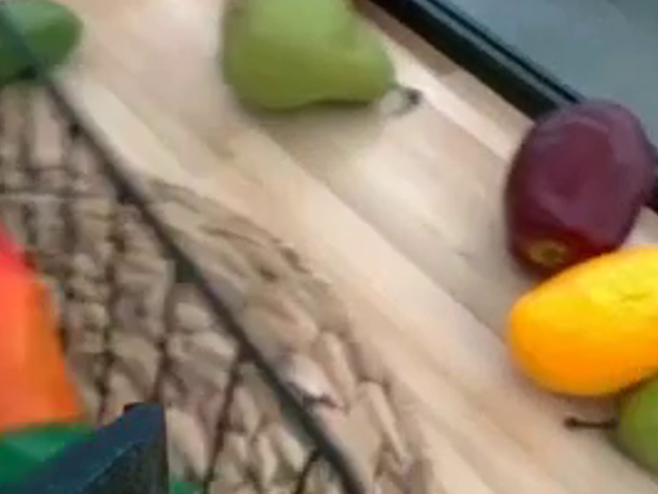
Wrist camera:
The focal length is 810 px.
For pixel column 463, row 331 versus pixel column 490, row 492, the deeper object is pixel column 463, row 331.
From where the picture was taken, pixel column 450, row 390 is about 337mm away.
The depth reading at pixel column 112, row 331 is 326mm.
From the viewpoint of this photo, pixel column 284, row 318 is 338mm away.
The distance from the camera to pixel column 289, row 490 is 288mm.
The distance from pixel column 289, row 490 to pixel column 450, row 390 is 86mm.
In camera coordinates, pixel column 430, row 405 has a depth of 331mm.
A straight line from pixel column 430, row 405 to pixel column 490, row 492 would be 43mm long.
